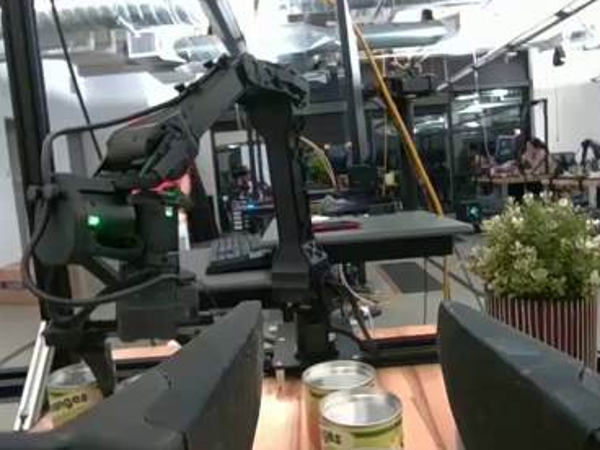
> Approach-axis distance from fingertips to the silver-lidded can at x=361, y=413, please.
In the pointing direction, the distance still to close between the jaws and the silver-lidded can at x=361, y=413 is 24.3 cm.
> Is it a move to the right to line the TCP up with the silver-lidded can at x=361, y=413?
Yes.
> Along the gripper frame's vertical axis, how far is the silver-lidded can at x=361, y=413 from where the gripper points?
The gripper's vertical error to the silver-lidded can at x=361, y=413, expressed in its own frame, is 22.5 cm down.
